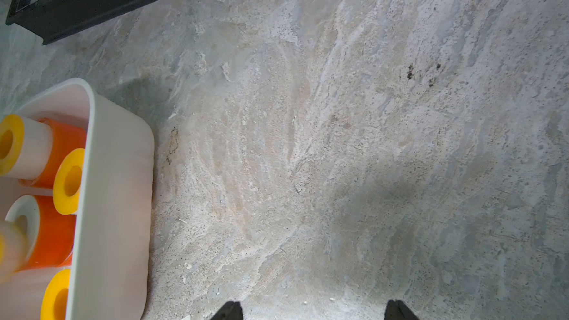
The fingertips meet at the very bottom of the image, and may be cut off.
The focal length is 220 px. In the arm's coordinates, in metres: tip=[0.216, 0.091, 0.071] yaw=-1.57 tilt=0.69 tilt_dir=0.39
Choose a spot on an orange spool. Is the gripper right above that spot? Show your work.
Orange spool: at (69, 135)
Where the gripper would land: (337, 279)
Offset right in the image ≈ -0.265 m
Offset up in the image ≈ 0.118 m
Image right, in the arm's axes = (cos(yaw), sin(yaw)) = (cos(-1.57), sin(-1.57)) = (0.001, -1.000)
Image up, in the arm's axes = (-sin(yaw), cos(yaw)) = (1.000, 0.001)
Move = offset right × image right + offset up × image up = -0.265 × (0.001, -1.000) + 0.118 × (1.000, 0.001) = (0.118, 0.265) m
Goal = tip + move = (0.216, 0.091) + (0.118, 0.265) = (0.334, 0.356) m
Distance to move = √(0.118² + 0.265²) = 0.290 m
Lined up (within 0.02 m)? 0.290 ≥ 0.02, so no
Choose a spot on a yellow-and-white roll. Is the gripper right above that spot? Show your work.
Yellow-and-white roll: at (66, 185)
Where the gripper would land: (337, 279)
Offset right in the image ≈ -0.246 m
Offset up in the image ≈ 0.069 m
Image right, in the arm's axes = (cos(yaw), sin(yaw)) = (cos(-1.57), sin(-1.57)) = (0.001, -1.000)
Image up, in the arm's axes = (-sin(yaw), cos(yaw)) = (1.000, 0.001)
Move = offset right × image right + offset up × image up = -0.246 × (0.001, -1.000) + 0.069 × (1.000, 0.001) = (0.069, 0.246) m
Goal = tip + move = (0.216, 0.091) + (0.069, 0.246) = (0.285, 0.337) m
Distance to move = √(0.069² + 0.246²) = 0.255 m
Lined up (within 0.02 m)? 0.255 ≥ 0.02, so no
